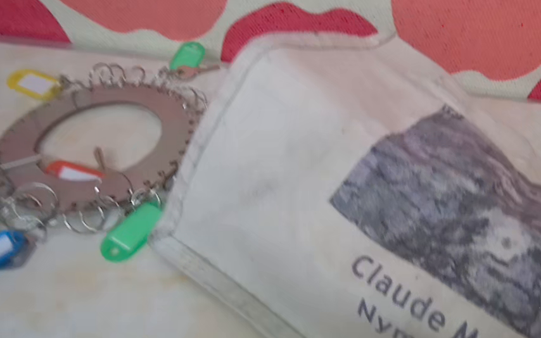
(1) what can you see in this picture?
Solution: there's a pale fabric bag with a printed picture and text, a brown ring with metal loops, and some colourful key tags, with a patterned pink and red backdrop behind.
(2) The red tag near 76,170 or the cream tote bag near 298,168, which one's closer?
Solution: The cream tote bag, by the look of it.
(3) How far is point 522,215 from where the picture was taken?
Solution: I'd estimate 0.199 m.
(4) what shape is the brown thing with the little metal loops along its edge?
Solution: a flat ring
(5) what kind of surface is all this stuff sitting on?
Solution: it's on a pale, smooth surface with a faint mottled look.
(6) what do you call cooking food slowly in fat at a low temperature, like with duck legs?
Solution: confit
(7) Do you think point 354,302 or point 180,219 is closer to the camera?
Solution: Going with point 354,302.
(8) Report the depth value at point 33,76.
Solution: The camera is 0.442 m from point 33,76.
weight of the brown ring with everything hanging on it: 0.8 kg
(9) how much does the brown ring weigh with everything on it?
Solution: 0.8 kg
